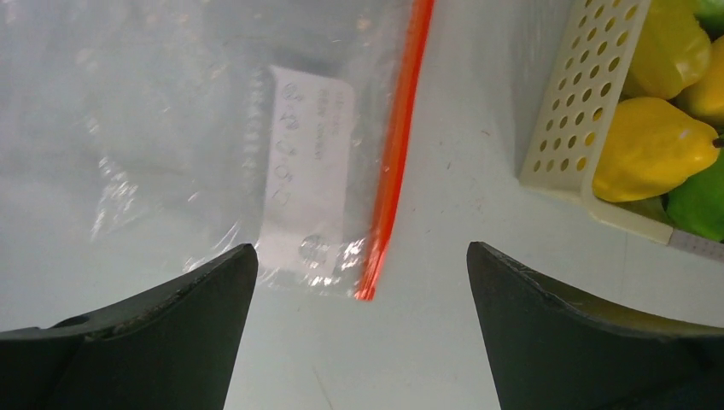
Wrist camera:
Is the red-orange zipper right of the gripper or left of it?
Right
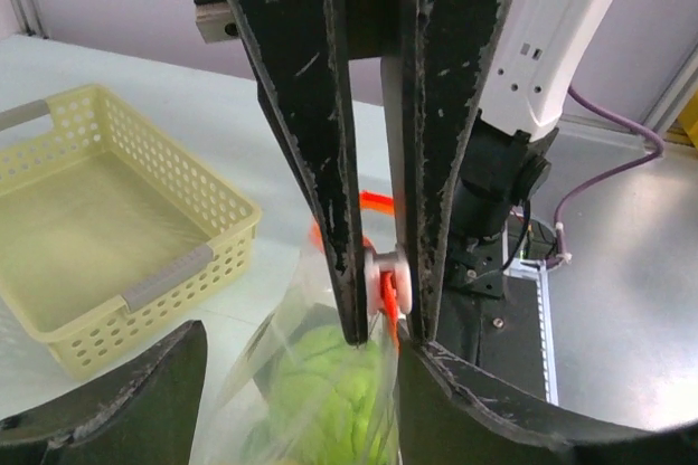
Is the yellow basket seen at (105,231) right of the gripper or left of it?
Left
